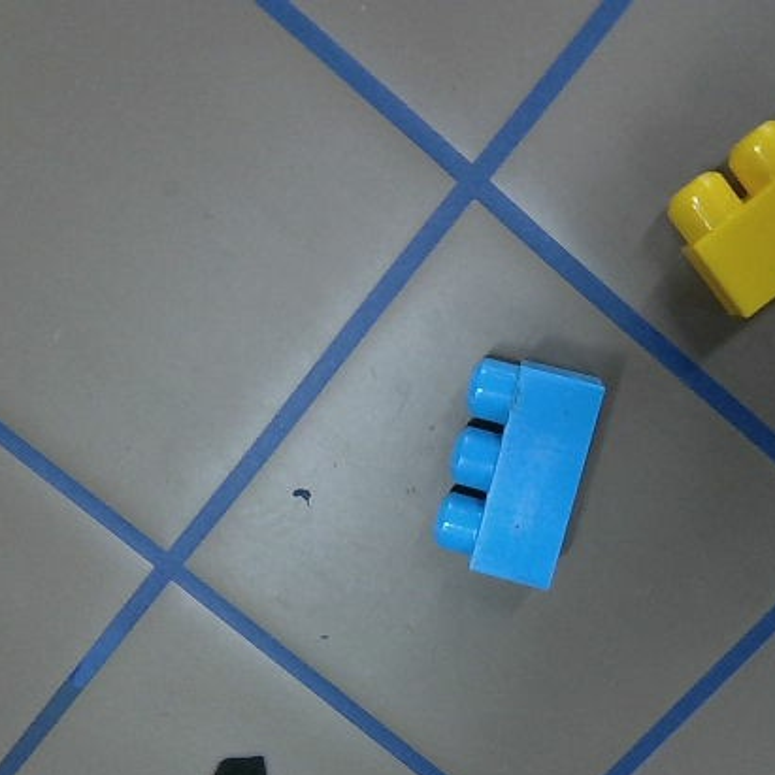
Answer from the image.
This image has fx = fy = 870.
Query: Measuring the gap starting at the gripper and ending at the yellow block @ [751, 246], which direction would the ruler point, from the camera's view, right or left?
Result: Right
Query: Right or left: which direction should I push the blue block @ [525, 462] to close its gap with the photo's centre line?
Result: Left
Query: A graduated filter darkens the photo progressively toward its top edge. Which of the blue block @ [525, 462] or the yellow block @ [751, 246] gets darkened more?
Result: The yellow block
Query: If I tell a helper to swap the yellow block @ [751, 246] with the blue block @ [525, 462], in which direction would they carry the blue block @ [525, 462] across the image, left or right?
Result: Right
